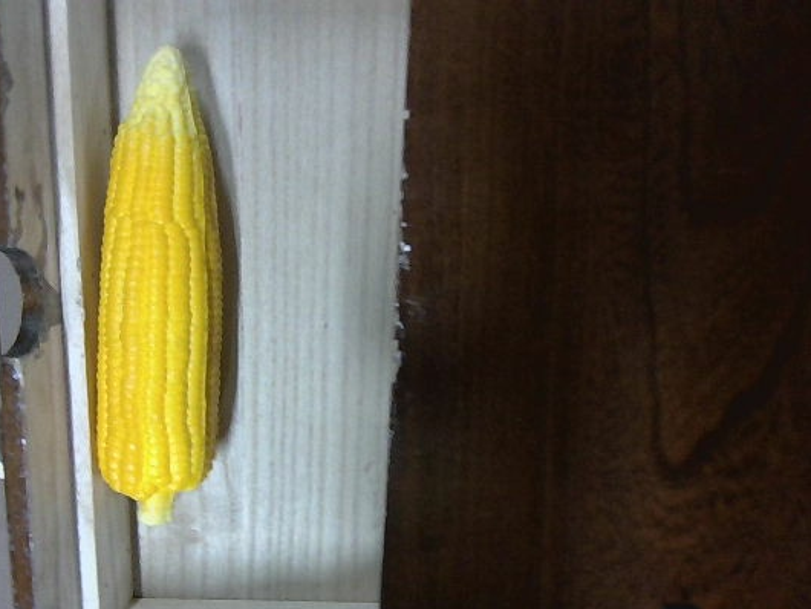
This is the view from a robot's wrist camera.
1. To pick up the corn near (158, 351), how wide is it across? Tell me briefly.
Just about 4.5 cm.
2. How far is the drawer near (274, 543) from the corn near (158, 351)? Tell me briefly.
I'd say 11.0 cm.
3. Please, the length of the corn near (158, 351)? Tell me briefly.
I'd say 19.3 cm.
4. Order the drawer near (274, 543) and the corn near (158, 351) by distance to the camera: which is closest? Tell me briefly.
Closer: the corn
